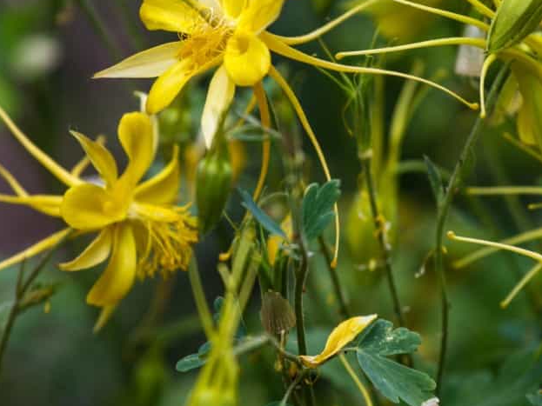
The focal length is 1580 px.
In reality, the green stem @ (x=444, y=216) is 0.002 meters wide.
